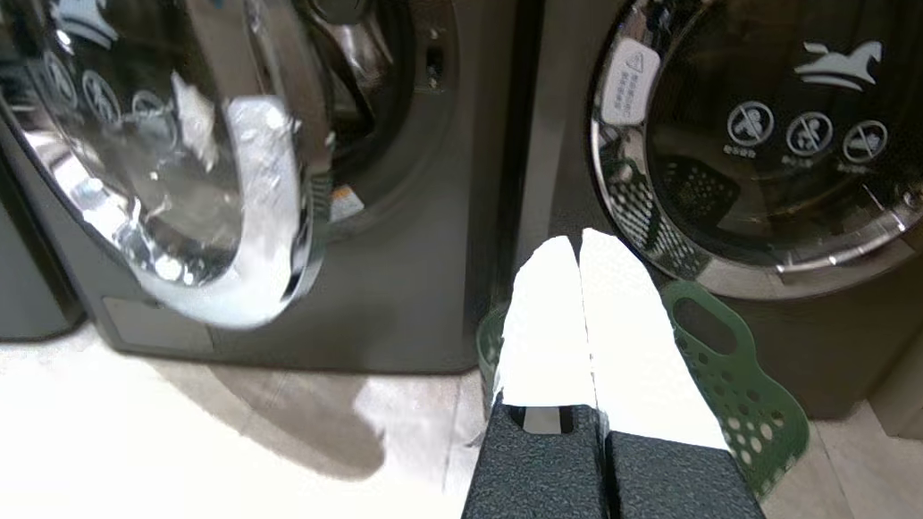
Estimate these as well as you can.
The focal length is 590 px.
From the image, the width of the white warning sticker located at (636, 62) is estimated at 5.3 centimeters.
Between the green laundry basket located at (759, 413) and the white warning sticker located at (636, 62), the object deeper in the scene is the green laundry basket.
Tip to tip, the white warning sticker located at (636, 62) measures about 9.6 centimeters.
